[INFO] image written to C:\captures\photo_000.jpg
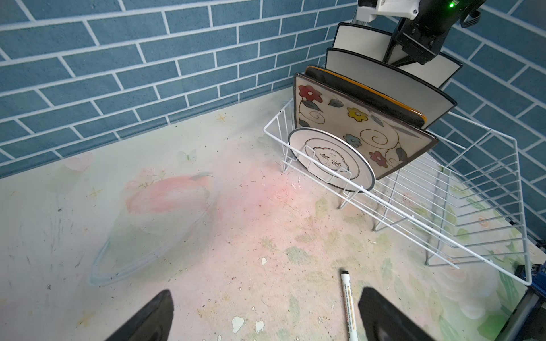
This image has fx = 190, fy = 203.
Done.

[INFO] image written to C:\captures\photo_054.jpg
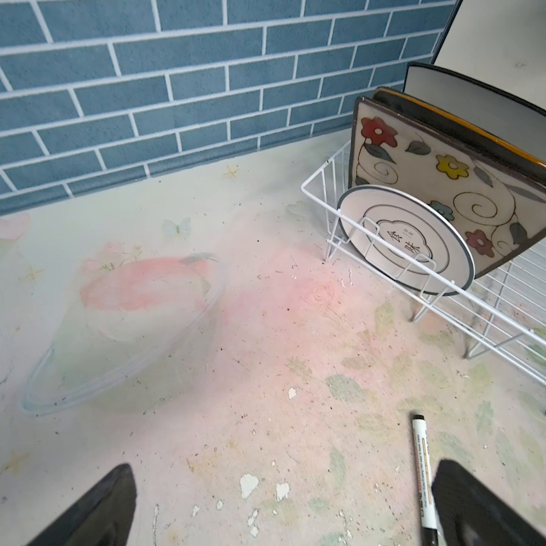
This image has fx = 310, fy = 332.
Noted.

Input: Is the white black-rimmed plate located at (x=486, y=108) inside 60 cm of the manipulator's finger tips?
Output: yep
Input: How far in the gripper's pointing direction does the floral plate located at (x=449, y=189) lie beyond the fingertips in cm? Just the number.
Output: 27.6
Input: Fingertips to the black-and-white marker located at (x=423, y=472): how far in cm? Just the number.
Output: 30.5
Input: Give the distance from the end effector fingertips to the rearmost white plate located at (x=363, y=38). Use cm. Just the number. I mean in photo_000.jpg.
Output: 41.7
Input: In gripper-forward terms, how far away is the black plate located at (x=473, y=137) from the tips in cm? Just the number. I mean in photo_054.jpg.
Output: 25.2
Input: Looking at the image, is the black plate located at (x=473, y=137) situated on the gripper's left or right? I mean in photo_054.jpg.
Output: right
